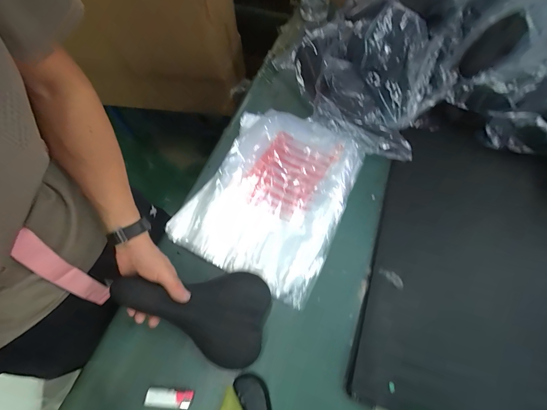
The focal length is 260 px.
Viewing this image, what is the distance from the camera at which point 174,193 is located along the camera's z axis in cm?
154.9

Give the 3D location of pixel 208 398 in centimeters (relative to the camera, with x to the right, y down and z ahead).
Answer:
(-11.1, 32.9, 44.0)

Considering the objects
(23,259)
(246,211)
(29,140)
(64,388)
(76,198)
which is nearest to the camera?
(29,140)

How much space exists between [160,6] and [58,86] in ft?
2.065

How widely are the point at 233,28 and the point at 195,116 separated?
696 mm

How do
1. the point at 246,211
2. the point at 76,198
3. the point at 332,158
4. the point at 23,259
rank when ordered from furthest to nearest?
the point at 332,158, the point at 246,211, the point at 76,198, the point at 23,259

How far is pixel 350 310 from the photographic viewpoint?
19.83 inches

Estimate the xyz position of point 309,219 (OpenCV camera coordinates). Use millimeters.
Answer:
(81, 32, 582)

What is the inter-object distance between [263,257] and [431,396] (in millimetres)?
362

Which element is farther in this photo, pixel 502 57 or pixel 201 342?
pixel 502 57

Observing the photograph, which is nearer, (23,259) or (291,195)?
(23,259)

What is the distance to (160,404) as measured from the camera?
432 mm

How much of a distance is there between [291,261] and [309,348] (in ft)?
0.534

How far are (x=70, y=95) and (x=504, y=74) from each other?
866 millimetres

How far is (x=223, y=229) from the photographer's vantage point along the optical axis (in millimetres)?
577

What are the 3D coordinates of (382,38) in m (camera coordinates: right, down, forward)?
(0.275, -0.422, 0.655)

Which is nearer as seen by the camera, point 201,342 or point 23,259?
point 23,259

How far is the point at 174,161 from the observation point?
160.5cm

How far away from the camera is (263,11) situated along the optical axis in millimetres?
1078

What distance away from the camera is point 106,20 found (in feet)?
2.644

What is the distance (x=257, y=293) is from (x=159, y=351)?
0.683 ft

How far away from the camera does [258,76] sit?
838mm

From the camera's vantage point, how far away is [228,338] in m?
0.426
